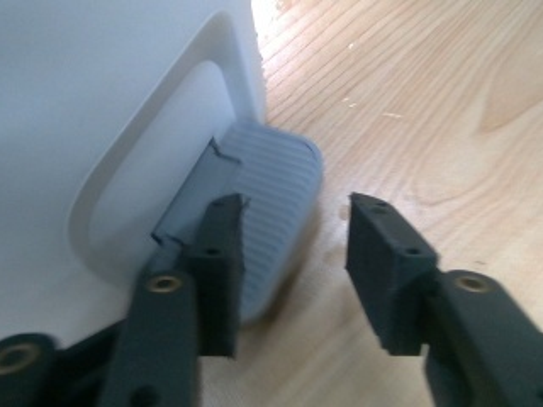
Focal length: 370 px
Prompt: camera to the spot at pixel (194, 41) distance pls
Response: It's roughly 0.086 metres from the lens.

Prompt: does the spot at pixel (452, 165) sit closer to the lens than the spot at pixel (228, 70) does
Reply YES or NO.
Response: NO

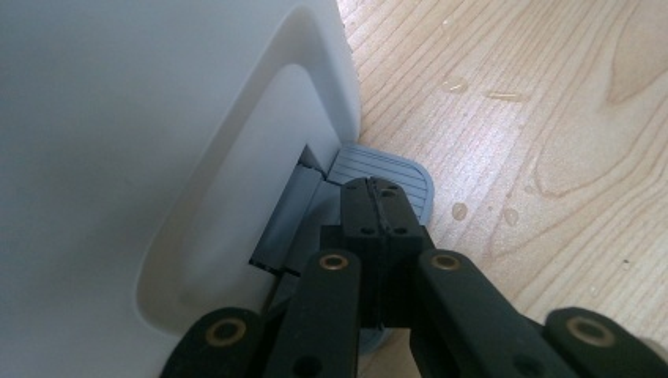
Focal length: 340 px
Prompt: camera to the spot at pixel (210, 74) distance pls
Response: It's roughly 0.054 metres from the lens.

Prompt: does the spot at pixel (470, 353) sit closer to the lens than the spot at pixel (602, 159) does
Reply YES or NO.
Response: YES

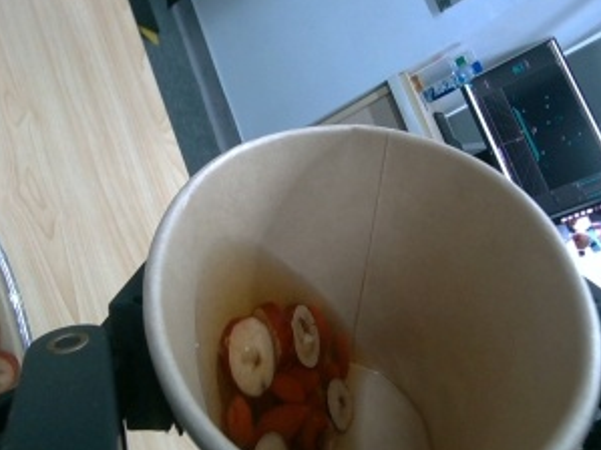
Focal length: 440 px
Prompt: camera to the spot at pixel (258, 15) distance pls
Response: It's roughly 1.627 metres from the lens.

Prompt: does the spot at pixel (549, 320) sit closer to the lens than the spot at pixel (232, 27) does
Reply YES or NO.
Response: YES

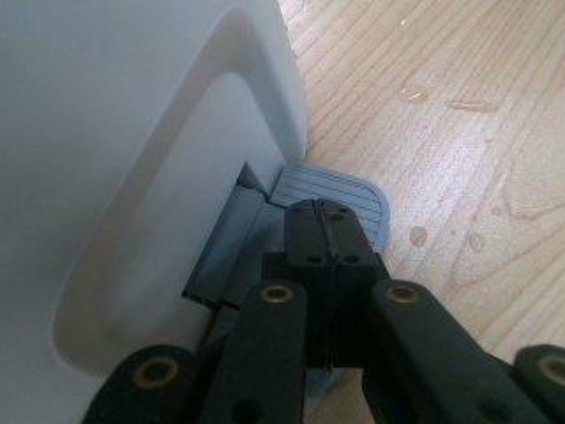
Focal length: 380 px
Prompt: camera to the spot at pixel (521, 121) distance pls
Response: It's roughly 0.124 metres from the lens.

